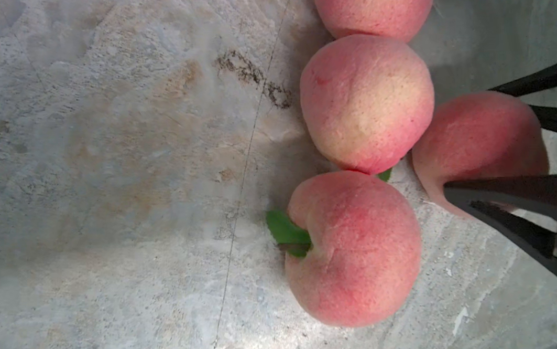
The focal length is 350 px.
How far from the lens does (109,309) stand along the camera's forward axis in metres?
0.192

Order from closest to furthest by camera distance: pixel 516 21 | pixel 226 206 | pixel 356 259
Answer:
1. pixel 356 259
2. pixel 226 206
3. pixel 516 21

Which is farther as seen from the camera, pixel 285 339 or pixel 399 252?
pixel 285 339

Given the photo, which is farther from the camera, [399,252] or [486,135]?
[486,135]

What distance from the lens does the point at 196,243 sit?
0.211 m

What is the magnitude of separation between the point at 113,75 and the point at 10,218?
9.0 cm

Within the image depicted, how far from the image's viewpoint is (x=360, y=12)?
209 millimetres

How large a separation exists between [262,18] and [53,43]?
12.7 centimetres

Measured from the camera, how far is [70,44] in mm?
192

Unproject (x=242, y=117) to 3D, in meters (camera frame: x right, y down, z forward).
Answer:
(-0.024, -0.034, 0.227)

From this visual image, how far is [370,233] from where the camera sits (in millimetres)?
172

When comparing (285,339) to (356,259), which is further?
(285,339)

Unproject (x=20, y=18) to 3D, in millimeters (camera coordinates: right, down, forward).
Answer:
(-140, -79, 184)

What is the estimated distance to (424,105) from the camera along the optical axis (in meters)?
0.193

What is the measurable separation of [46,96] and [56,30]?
0.117 ft

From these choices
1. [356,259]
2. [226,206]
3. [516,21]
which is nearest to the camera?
[356,259]

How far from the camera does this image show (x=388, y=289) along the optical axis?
0.578 feet

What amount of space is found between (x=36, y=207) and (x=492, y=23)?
0.368 m

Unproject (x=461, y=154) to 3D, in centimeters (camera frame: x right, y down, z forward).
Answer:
(11.4, -1.2, 22.5)

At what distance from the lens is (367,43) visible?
0.195 m

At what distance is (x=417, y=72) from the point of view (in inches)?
7.51

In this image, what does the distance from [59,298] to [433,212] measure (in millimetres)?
255

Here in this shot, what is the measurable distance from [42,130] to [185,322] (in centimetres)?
12.8
